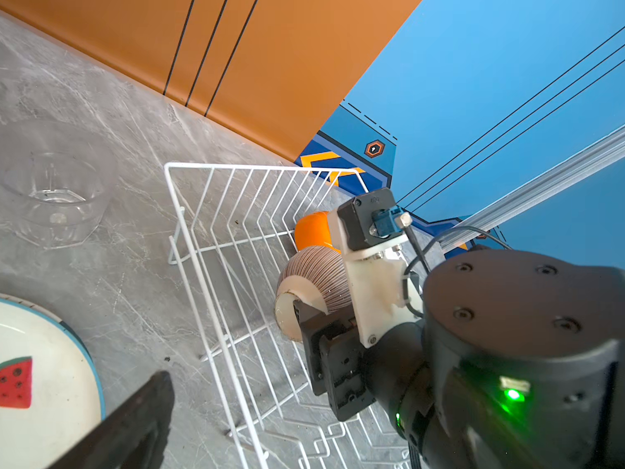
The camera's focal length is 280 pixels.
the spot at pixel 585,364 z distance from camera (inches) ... 3.1
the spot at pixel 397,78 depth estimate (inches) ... 19.8
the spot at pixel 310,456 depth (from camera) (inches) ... 12.4
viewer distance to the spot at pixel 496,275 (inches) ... 4.4
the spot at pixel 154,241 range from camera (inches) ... 13.3
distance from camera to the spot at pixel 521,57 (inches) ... 19.4
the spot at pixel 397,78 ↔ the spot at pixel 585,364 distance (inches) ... 20.8
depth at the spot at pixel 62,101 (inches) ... 13.7
